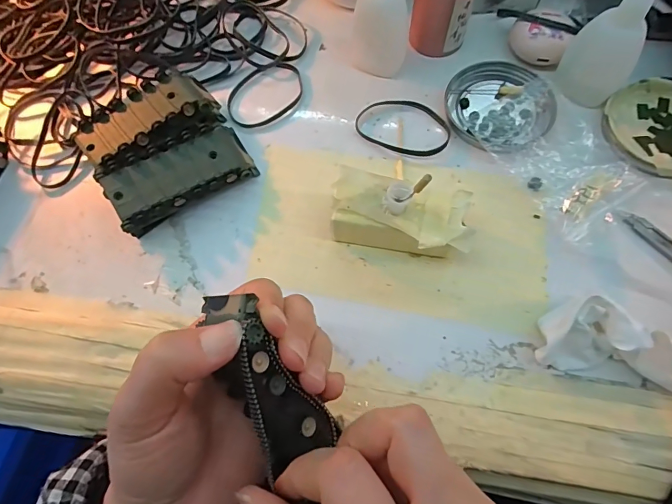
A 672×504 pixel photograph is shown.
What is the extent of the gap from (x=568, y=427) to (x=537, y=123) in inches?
8.05

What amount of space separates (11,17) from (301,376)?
395 mm

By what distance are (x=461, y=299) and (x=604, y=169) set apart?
137mm

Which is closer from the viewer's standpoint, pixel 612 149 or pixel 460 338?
pixel 460 338

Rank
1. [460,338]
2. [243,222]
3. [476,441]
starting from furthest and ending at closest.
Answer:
[243,222] → [460,338] → [476,441]

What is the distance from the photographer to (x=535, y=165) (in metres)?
0.292

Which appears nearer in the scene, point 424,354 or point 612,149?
point 424,354

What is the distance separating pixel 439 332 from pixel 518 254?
0.249 ft

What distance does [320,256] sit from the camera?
0.281m

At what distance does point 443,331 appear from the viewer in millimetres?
260

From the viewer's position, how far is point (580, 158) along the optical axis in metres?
0.292

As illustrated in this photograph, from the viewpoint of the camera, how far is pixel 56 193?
12.19 inches

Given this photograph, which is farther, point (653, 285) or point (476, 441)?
point (653, 285)

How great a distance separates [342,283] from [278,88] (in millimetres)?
173

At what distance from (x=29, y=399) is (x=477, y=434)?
0.874 feet

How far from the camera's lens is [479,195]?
0.293m

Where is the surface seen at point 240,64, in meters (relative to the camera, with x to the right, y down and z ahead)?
(-0.078, -0.153, 0.345)

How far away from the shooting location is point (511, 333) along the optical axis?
0.258 meters

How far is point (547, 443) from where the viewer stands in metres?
0.233

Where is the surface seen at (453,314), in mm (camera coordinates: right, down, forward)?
(74, 39, 264)

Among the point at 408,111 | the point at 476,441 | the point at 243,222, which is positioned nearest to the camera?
the point at 476,441

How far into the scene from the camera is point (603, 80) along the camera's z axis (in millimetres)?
302

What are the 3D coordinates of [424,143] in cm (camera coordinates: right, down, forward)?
(6.6, -8.0, 31.2)
